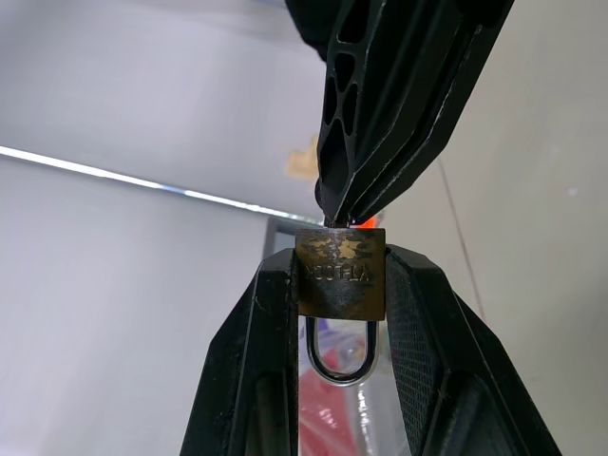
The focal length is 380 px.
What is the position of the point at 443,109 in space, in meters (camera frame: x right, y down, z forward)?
(0.029, -0.025, 0.077)

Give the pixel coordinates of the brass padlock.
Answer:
(341,275)

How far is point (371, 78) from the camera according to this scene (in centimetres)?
7.3

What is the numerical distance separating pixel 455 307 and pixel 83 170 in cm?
101.1

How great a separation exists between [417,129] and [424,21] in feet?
0.074

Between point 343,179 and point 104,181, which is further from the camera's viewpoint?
point 104,181

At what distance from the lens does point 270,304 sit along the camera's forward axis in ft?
0.230

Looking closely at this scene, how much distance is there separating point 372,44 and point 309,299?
0.062m

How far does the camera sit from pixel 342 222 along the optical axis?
3.98 inches

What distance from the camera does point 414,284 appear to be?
0.073 m

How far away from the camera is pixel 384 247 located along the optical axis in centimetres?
9.4

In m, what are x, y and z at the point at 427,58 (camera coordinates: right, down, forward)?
(0.023, -0.032, 0.070)

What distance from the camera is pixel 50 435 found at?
0.682 m

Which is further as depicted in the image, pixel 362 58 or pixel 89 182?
pixel 89 182

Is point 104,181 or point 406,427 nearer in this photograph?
point 406,427

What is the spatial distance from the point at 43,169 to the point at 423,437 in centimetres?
104.4

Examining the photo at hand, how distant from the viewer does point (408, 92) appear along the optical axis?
0.073 m

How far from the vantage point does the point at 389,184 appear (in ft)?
0.292
